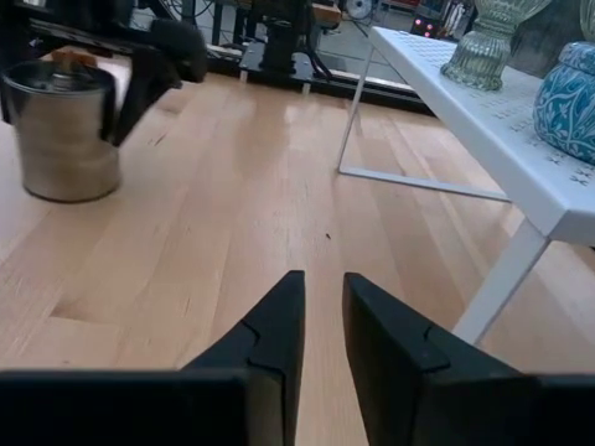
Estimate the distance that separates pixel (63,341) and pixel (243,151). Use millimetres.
It's about 288 mm.
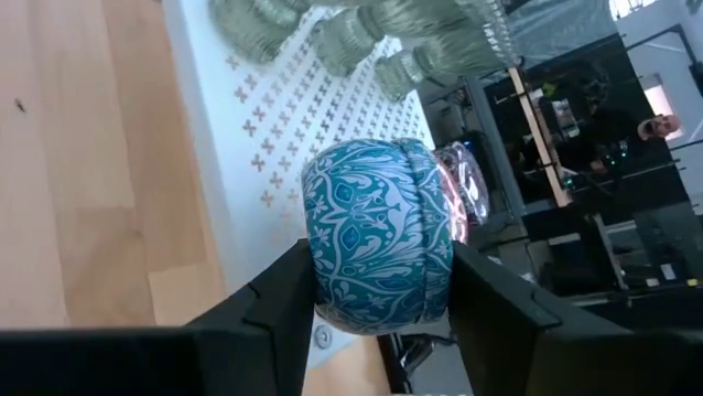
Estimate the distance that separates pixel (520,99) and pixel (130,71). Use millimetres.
It's about 3177 mm.
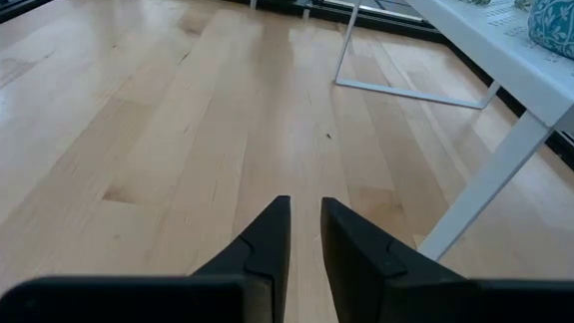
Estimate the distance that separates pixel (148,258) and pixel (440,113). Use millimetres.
It's about 399 mm.
